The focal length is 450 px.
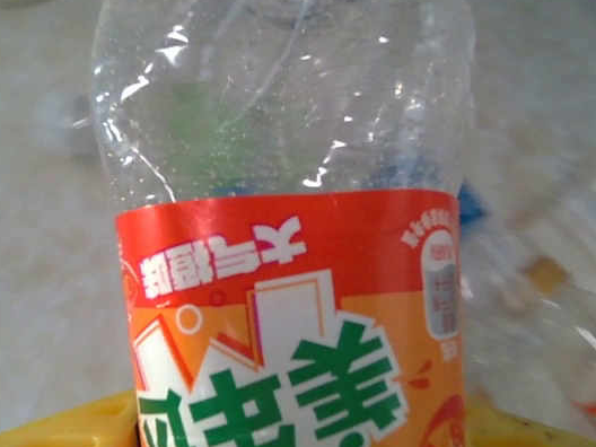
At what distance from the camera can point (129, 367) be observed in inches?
8.18

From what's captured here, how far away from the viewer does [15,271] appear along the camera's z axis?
0.707ft

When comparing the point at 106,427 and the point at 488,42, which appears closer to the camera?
the point at 106,427

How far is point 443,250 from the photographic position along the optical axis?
6.4cm

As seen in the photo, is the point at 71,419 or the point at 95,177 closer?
the point at 71,419

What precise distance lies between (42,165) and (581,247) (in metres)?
0.366

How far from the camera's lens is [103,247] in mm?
234

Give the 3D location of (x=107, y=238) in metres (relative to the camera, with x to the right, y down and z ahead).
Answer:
(-0.103, 0.008, 0.237)

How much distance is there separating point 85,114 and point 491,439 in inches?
10.98

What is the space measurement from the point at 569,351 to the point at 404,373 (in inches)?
10.97

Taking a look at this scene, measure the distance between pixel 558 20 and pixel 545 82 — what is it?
0.112 meters

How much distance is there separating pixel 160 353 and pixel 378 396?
0.095 feet

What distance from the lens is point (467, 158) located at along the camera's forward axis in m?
0.344

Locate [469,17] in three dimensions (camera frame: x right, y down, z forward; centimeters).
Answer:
(16.1, -19.4, 43.0)

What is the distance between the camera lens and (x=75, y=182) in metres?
0.247

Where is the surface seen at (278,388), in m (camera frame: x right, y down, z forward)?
(-0.002, 0.021, 0.055)

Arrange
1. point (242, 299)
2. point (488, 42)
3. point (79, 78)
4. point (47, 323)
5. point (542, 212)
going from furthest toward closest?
point (488, 42)
point (542, 212)
point (79, 78)
point (47, 323)
point (242, 299)

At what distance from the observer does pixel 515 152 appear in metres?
0.362

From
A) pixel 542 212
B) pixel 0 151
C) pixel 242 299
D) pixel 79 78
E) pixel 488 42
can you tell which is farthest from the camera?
pixel 488 42

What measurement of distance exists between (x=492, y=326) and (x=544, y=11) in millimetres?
380

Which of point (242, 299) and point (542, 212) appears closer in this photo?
point (242, 299)

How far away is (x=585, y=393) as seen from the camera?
24.6cm

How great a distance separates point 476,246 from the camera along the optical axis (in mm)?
305
